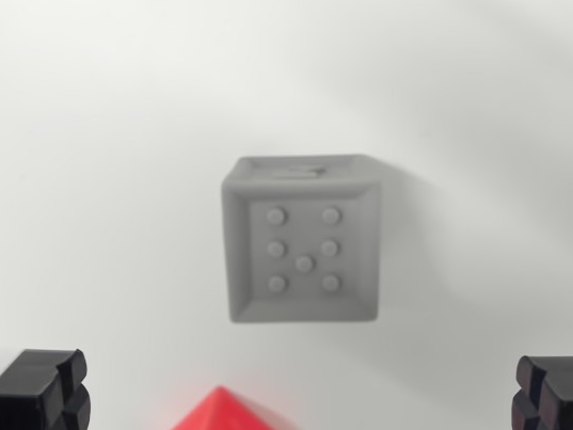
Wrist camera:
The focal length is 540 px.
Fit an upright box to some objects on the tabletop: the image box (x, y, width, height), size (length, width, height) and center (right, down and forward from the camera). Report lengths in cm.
gray cube: [222, 156, 159, 166], [5.6, 5.2, 5.5], [0.9, 0.6, 21.5] cm

